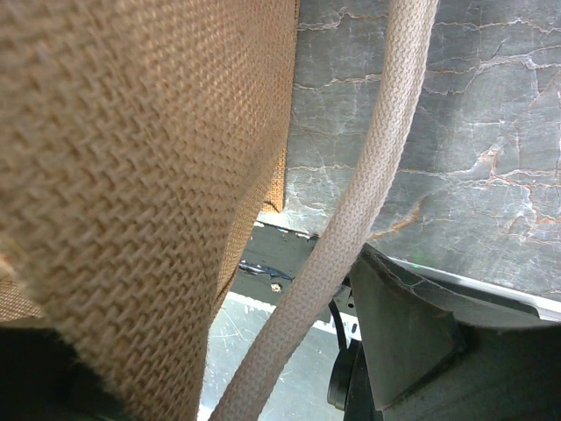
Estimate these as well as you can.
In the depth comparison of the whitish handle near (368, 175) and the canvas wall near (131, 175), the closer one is the canvas wall.
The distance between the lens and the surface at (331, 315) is 36.9 centimetres.
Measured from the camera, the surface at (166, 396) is 7.7 centimetres away.
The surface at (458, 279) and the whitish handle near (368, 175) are 22.9 centimetres apart.
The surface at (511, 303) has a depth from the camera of 28.4 centimetres.
